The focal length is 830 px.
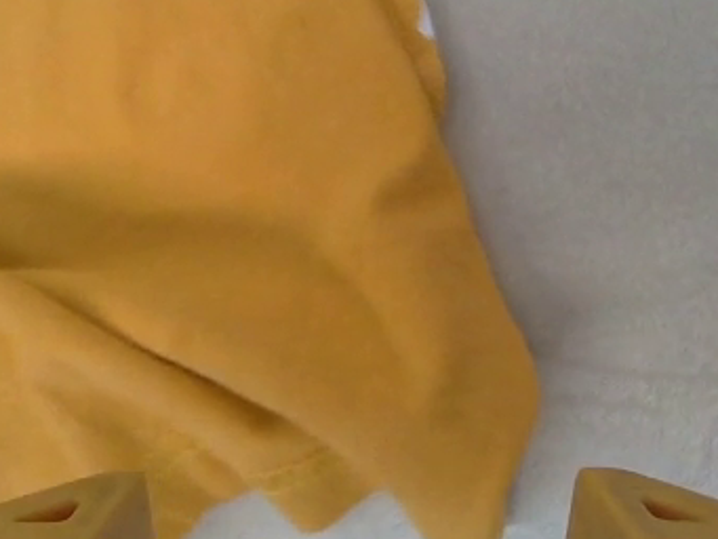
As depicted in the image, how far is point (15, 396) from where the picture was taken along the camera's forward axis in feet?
0.654

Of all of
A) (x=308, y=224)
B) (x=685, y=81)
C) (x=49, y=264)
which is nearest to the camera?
(x=685, y=81)

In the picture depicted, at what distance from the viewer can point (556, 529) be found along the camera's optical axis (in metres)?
0.166

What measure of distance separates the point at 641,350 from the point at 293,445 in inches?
2.71

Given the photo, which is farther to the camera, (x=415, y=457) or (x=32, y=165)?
(x=32, y=165)

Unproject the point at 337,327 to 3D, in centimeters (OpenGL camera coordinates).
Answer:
(-0.4, -1.1, -16.4)

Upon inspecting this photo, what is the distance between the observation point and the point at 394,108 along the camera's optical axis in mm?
167

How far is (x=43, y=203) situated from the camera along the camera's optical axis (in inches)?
7.82

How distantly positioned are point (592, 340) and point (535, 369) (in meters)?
0.012

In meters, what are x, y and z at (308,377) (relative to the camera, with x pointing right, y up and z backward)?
(-0.010, -0.020, -0.160)

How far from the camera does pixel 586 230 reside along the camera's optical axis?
0.522ft

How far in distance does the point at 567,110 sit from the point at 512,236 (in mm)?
27

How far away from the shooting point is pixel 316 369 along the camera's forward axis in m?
0.161

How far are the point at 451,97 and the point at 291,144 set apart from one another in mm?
36

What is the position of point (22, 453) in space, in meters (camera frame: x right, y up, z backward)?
(-0.080, -0.044, -0.200)

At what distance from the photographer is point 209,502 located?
0.183 m

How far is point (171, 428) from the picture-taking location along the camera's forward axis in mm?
170

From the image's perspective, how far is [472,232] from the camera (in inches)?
6.37

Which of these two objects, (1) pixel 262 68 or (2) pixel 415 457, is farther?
(1) pixel 262 68

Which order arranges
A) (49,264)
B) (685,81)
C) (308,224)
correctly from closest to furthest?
(685,81), (308,224), (49,264)

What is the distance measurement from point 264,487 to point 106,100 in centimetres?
9.5

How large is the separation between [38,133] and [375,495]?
0.116 m

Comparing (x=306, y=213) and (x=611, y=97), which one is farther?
(x=306, y=213)
